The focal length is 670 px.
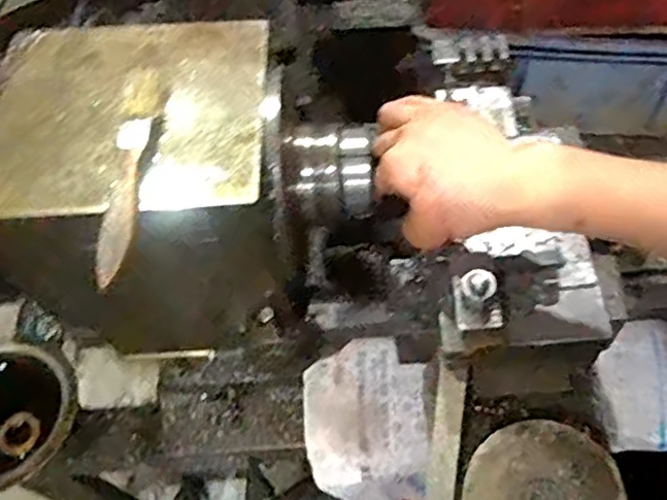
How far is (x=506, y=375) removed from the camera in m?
0.475

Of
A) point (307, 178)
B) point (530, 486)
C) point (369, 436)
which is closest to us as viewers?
point (530, 486)

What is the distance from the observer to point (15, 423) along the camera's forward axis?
0.601 meters

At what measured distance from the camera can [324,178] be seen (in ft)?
1.520

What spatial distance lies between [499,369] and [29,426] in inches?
16.25

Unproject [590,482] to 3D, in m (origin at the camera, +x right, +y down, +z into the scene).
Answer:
(0.163, 0.147, 0.412)

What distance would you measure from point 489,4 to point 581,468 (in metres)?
0.440

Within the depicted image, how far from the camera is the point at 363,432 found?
61.0 cm

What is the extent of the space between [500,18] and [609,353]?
1.114ft

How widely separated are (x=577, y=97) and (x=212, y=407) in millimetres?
499

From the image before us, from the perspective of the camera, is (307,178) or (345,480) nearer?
(307,178)

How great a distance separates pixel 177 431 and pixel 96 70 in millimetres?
336

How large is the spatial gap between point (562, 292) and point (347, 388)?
23.4 cm

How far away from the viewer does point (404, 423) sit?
60.2cm

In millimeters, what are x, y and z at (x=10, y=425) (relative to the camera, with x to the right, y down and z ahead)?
(-266, 146, 600)

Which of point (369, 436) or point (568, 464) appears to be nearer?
point (568, 464)

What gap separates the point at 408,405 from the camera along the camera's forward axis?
1.988 feet

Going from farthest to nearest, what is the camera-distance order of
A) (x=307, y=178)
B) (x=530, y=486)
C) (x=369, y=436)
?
(x=369, y=436) → (x=307, y=178) → (x=530, y=486)

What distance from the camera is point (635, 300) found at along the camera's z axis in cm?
52.6

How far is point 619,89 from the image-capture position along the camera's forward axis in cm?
68.9

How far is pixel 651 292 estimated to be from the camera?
52.1 centimetres

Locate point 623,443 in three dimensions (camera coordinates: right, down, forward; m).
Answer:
(0.264, 0.176, 0.589)
